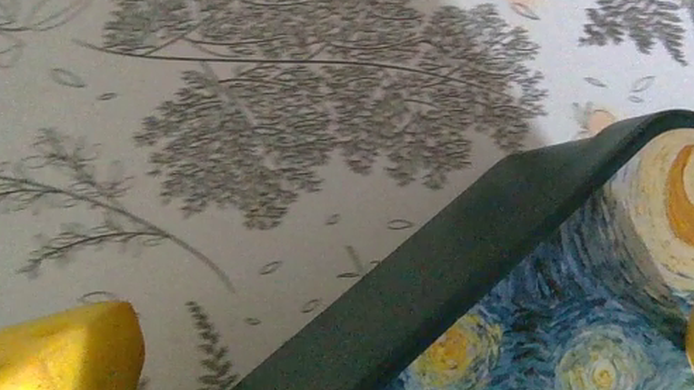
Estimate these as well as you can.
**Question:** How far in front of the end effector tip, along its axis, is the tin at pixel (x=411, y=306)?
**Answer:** 0.2in

